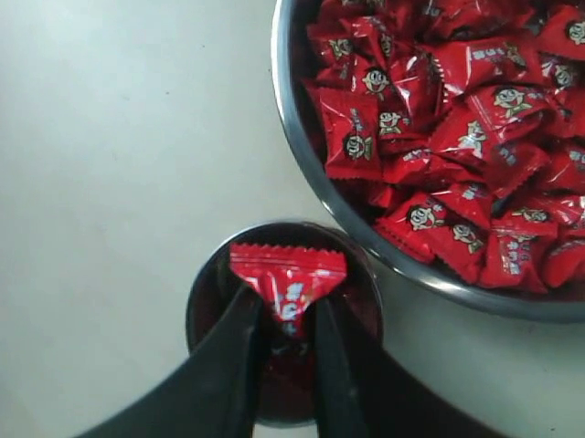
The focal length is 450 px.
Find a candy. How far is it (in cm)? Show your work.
Location: (291, 277)
Endpoints: (284, 331), (289, 248)
Size in the image = √((289 - 284)² + (331 - 248)²) = 83 px
Physical size ≈ 2.1 cm
Depth = focal length · physical size / size in the image = 450 · 2.1 / 83 = 11.4 cm
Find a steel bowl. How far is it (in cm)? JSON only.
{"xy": [293, 63], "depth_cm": 20.8}
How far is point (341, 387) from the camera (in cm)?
7.4
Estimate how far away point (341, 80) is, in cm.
21.7
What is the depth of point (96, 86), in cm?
25.3
